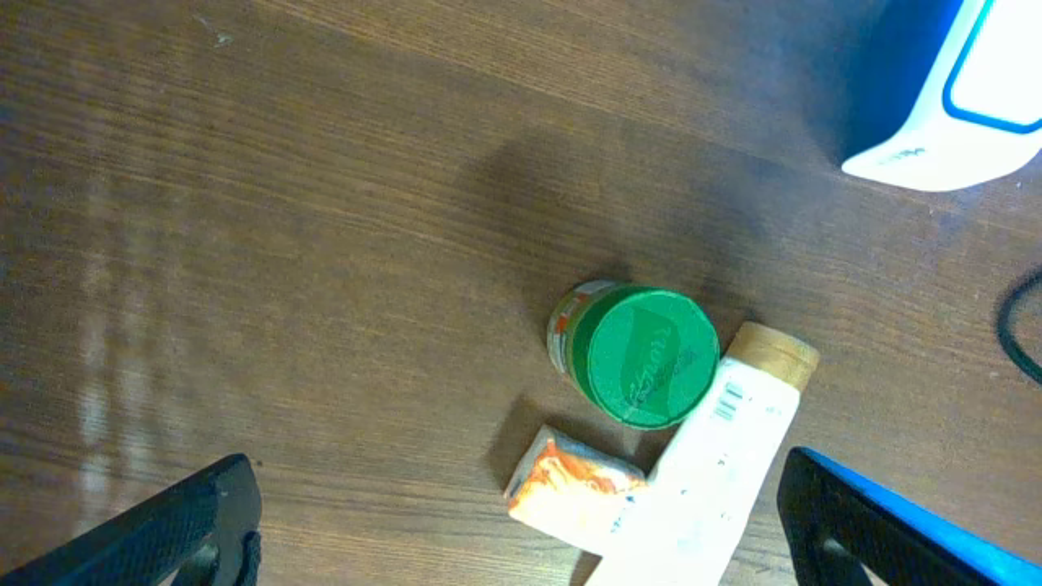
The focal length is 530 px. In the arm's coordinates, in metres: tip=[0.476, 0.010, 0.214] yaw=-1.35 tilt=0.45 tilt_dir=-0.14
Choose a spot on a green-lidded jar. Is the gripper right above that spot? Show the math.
Green-lidded jar: at (630, 334)
Spot straight below the gripper: (456, 337)
Offset right in the image ≈ 0.074 m
Offset up in the image ≈ 0.011 m
Image right, in the arm's axes = (cos(yaw), sin(yaw)) = (cos(-1.35), sin(-1.35)) = (0.219, -0.976)
Image up, in the arm's axes = (-sin(yaw), cos(yaw)) = (0.976, 0.219)
Move = offset right × image right + offset up × image up = 0.074 × (0.219, -0.976) + 0.011 × (0.976, 0.219) = (0.027, -0.070) m
New position = tip + move = (0.476, 0.010) + (0.027, -0.070) = (0.503, -0.060) m
Length of the move = √(0.027² + (-0.070)²) = 0.075 m
Lined up (within 0.02 m)? 0.075 ≥ 0.02, so no
